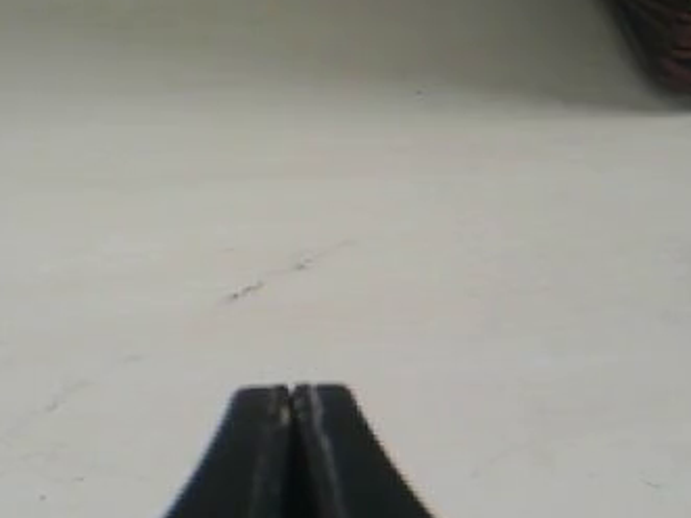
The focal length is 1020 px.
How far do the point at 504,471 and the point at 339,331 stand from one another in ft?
0.25

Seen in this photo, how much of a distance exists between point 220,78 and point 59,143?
0.09 m

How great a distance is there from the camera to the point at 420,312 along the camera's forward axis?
0.38 meters

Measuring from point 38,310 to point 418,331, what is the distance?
0.456 ft

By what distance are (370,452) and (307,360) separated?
0.26 m

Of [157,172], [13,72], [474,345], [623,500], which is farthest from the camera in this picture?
[13,72]

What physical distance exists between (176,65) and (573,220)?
0.21 meters

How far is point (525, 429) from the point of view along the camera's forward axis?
0.34 m

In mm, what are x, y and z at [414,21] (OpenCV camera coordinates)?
(37, -125, 540)

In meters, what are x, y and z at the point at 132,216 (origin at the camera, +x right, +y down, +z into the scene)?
(-0.087, -0.017, 0.415)

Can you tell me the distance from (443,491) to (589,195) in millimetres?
162

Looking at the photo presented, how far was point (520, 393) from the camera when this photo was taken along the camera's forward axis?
348 mm

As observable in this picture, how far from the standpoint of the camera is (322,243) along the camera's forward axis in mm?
405

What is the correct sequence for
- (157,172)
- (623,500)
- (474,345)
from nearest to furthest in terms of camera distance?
1. (623,500)
2. (474,345)
3. (157,172)

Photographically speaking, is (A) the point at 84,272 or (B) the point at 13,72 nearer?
(A) the point at 84,272

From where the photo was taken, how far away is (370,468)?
0.10 m

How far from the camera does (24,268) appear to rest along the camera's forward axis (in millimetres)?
391

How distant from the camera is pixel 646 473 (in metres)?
0.33

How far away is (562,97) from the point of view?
48.5 cm

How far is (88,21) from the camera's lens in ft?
1.77

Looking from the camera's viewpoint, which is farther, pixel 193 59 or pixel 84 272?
pixel 193 59

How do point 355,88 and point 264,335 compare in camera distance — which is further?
point 355,88

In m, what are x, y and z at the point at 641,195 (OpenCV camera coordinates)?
(0.121, -0.026, 0.429)
